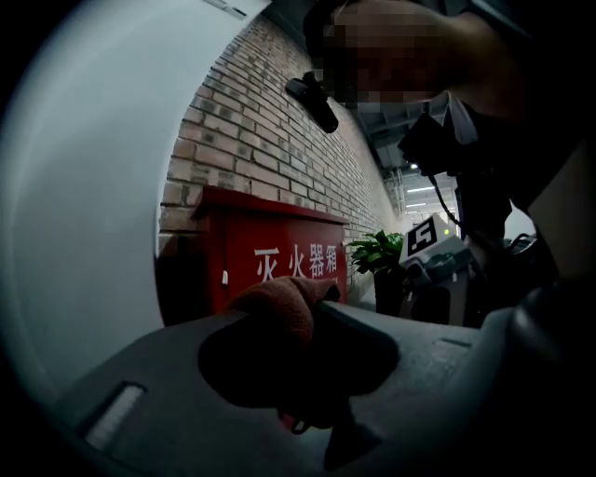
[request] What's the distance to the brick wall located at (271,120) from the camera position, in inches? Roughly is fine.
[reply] 20 inches
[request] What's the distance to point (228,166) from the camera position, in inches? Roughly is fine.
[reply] 14 inches
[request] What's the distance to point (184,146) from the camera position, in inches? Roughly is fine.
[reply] 10 inches
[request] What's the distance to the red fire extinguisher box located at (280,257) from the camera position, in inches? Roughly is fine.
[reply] 9 inches
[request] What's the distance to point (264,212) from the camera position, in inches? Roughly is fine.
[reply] 8 inches
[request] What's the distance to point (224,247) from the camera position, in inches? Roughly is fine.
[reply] 6 inches
